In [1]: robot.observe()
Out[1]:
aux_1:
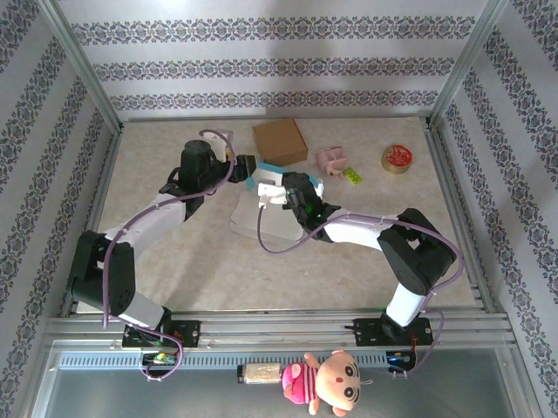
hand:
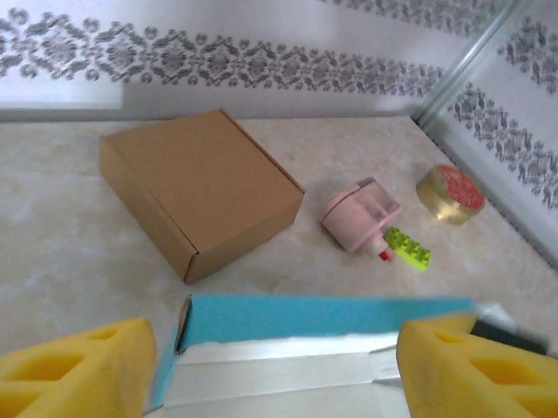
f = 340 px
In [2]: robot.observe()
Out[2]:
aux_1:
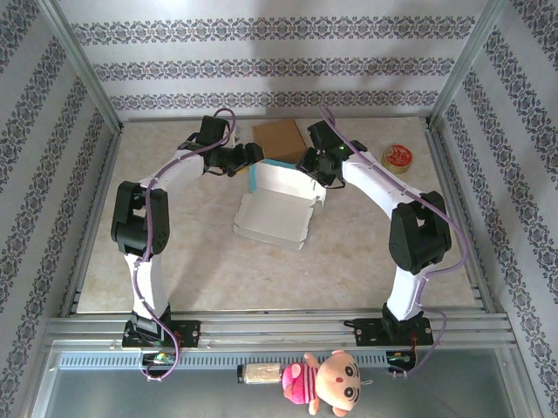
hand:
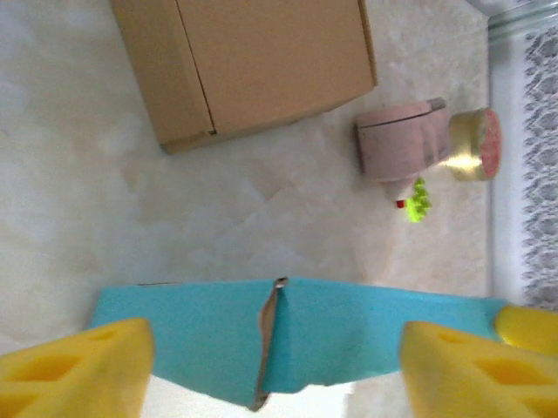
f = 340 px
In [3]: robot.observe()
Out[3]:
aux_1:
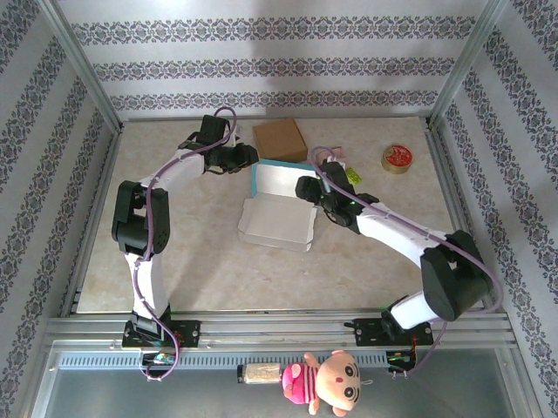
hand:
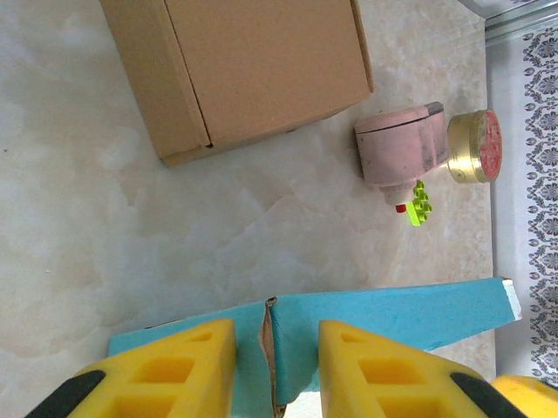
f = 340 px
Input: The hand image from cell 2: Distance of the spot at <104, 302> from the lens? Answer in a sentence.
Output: Looking through the camera, the spot at <104, 302> is about 16.5 cm away.
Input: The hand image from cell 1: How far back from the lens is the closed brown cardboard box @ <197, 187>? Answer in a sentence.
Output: The camera is separated from the closed brown cardboard box @ <197, 187> by 32.6 cm.
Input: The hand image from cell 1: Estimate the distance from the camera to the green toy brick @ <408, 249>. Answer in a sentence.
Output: The camera is separated from the green toy brick @ <408, 249> by 44.5 cm.
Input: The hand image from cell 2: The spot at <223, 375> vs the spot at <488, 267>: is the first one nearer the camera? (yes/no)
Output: yes
